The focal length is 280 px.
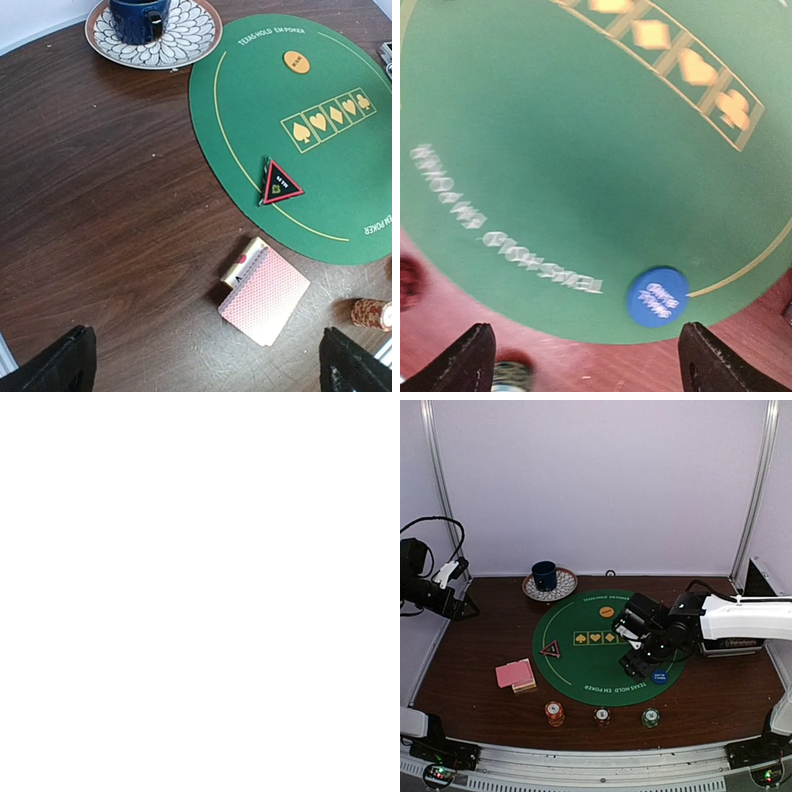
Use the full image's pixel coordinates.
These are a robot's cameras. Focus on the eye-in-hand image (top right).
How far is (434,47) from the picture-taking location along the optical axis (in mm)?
164

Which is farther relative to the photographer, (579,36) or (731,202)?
(731,202)

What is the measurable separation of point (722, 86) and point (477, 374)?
9.68 inches

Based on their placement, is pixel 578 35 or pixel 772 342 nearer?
pixel 578 35

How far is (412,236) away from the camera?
0.167m

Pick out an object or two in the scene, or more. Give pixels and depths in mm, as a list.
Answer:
- blue disc (657, 296): 195 mm

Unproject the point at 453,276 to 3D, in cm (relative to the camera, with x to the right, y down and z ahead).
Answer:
(-10.1, 5.7, 17.3)

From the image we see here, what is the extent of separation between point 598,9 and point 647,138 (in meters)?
0.111

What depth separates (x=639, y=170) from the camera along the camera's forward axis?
19.3 centimetres

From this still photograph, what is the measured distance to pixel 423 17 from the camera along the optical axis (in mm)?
160

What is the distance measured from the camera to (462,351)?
0.070 meters

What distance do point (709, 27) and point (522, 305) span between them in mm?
274

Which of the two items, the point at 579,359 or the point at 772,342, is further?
the point at 772,342

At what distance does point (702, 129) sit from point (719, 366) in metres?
0.174

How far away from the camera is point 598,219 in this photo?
7.44 inches

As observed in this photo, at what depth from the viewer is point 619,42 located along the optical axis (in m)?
0.187

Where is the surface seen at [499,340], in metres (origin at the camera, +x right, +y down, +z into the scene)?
(-0.072, 0.110, 0.182)

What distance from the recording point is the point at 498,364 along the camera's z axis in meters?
0.179
